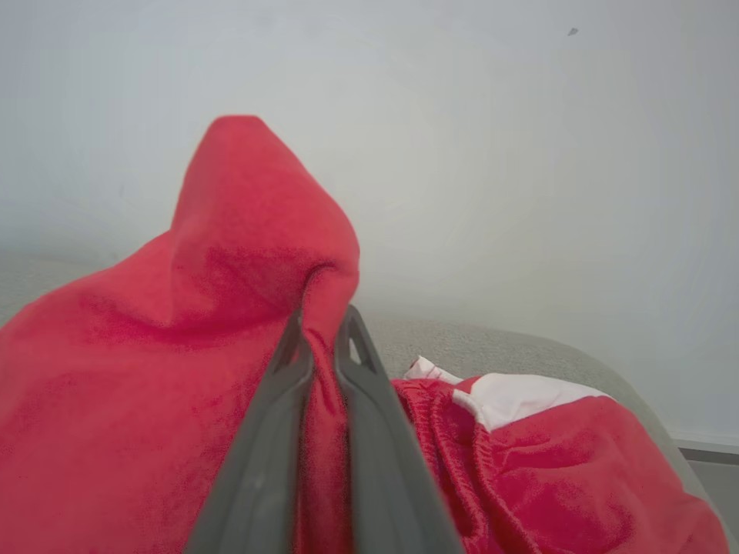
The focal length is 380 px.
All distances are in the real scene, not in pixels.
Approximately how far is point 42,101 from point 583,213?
543 mm

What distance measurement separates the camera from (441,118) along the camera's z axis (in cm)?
35.7

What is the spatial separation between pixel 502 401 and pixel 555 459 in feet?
0.12

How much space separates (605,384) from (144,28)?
49.1 centimetres

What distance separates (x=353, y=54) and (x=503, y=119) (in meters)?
0.14

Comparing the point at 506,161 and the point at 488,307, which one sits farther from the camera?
the point at 488,307

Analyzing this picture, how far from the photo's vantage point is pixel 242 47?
12.71 inches

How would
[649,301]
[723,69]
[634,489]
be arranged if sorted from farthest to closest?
[649,301] > [723,69] > [634,489]

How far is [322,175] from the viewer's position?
15.00 inches

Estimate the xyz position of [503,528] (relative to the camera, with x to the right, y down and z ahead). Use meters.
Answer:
(0.056, 0.106, 0.154)

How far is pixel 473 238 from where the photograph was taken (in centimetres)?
42.1

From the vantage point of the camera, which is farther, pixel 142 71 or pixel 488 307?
pixel 488 307

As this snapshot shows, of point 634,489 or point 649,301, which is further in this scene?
point 649,301

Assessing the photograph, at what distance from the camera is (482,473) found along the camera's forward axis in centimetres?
16.8

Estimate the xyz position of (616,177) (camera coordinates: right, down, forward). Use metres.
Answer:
(0.238, -0.096, 0.388)

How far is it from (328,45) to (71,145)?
27.3cm

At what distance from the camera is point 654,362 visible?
0.52 metres

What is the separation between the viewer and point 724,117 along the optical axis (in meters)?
0.36

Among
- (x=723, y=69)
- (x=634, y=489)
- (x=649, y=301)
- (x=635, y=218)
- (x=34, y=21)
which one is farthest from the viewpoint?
(x=649, y=301)

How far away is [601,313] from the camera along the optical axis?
47.5cm

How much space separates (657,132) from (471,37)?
195 mm

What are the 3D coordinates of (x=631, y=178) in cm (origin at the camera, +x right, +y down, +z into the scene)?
(25.3, -9.5, 38.9)

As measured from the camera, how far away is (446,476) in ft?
0.56
